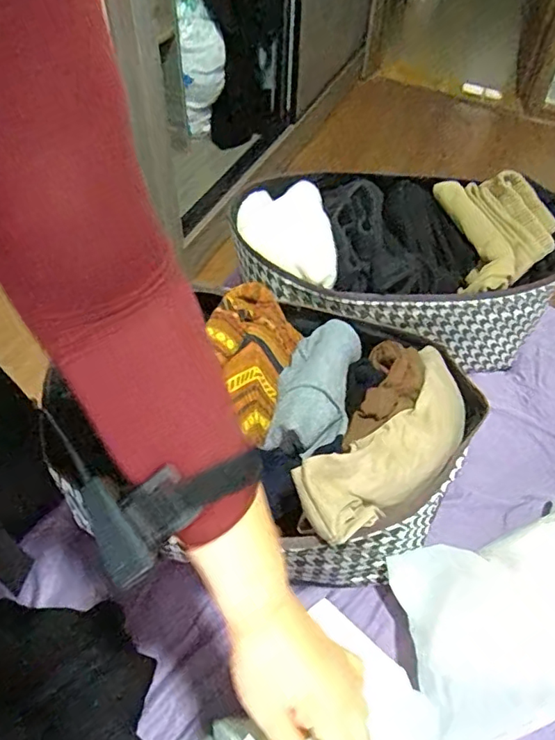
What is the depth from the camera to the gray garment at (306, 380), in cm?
63.6
